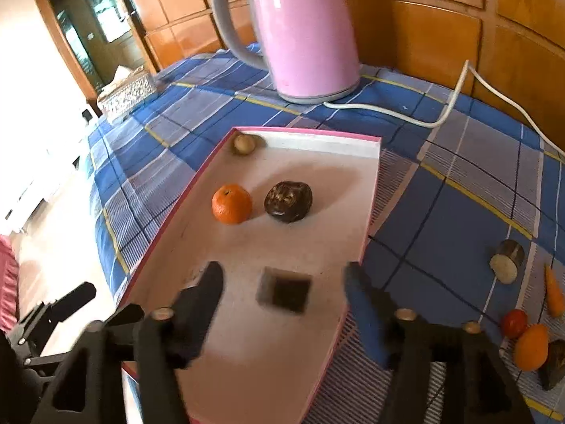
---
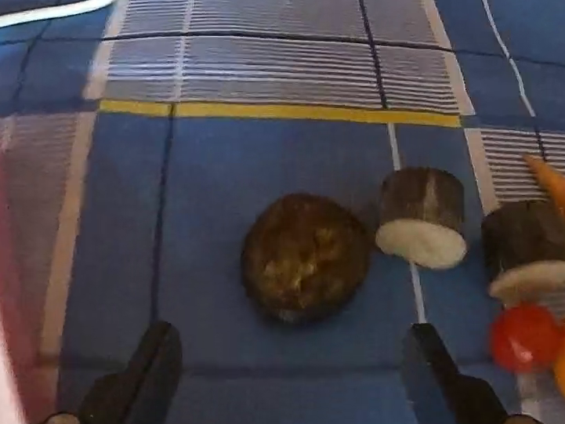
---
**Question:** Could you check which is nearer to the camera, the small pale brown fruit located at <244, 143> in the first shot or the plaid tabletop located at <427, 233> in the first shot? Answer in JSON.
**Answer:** {"estimate": "plaid tabletop"}

